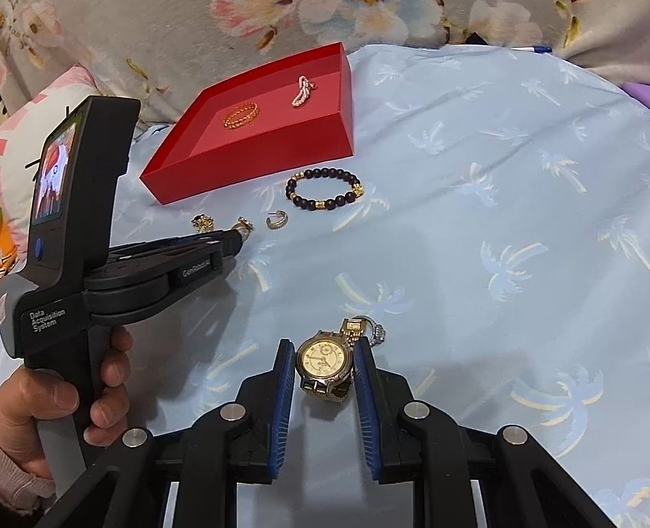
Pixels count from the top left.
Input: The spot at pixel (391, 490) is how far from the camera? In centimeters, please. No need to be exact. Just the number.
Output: 11
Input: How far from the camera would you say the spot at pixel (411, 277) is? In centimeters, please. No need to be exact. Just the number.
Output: 18
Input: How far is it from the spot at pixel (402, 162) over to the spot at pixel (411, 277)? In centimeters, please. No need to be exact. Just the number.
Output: 13
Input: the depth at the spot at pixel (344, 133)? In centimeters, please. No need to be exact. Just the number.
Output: 28
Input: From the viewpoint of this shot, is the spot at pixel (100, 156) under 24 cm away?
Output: Yep.
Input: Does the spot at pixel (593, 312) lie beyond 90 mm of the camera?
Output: Yep.
